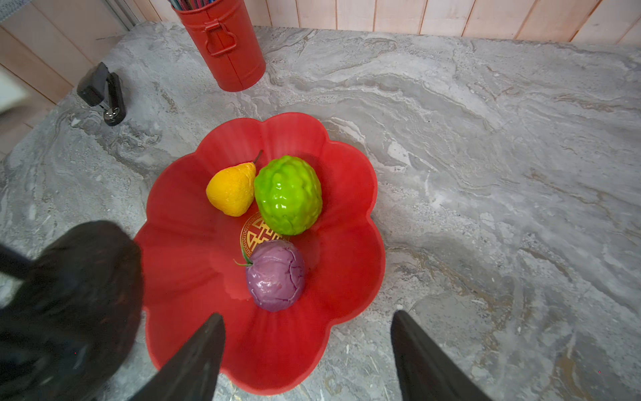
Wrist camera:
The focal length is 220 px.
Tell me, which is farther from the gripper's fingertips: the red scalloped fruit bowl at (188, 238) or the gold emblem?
the red scalloped fruit bowl

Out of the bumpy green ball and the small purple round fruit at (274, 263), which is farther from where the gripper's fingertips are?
the bumpy green ball

